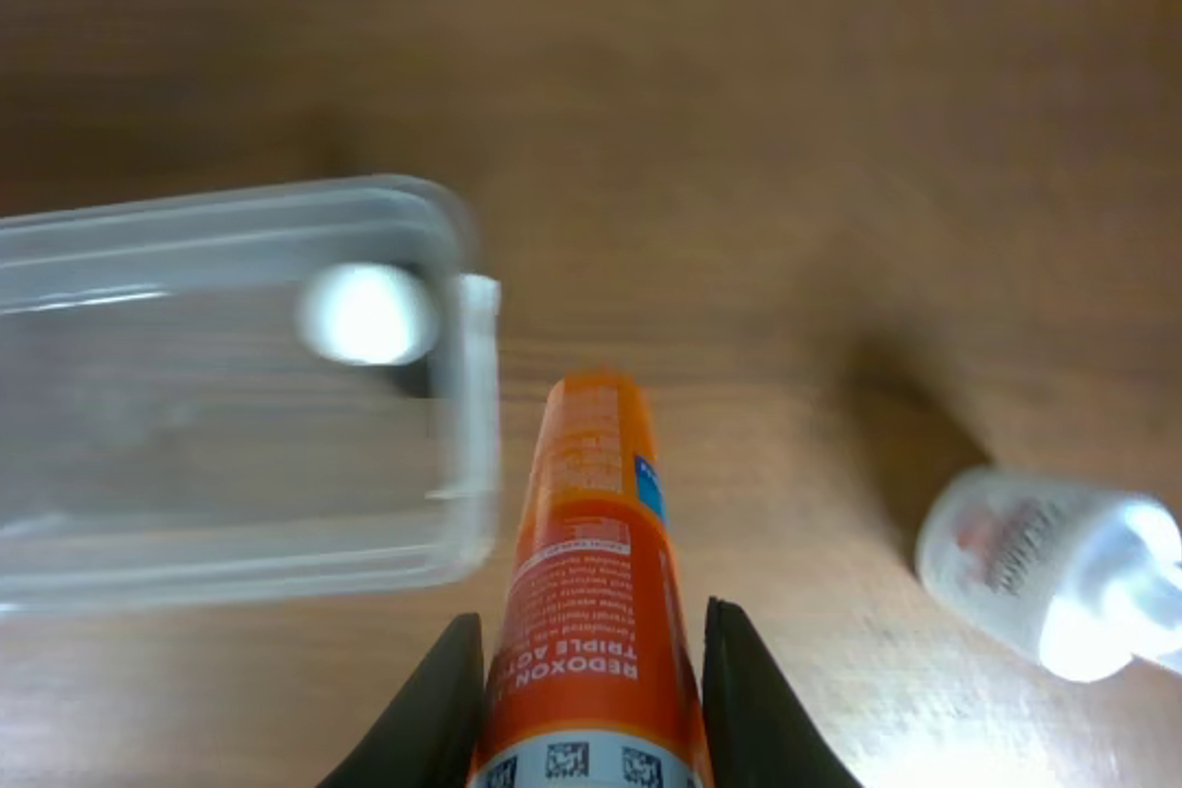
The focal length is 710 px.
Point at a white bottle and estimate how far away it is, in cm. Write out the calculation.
Pixel: (1049, 557)
Endpoints: (1082, 679), (1112, 491)
Apparent size = sqrt((1112 - 1082)^2 + (679 - 491)^2) = 190 px
Physical size: about 6.0 cm
Distance = focal length * physical size / apparent size = 710 * 6.0 / 190 = 22.4 cm
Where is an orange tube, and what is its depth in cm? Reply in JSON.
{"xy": [592, 679], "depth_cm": 7.1}
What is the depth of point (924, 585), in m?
0.306
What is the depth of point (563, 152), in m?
0.325
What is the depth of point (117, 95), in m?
0.340
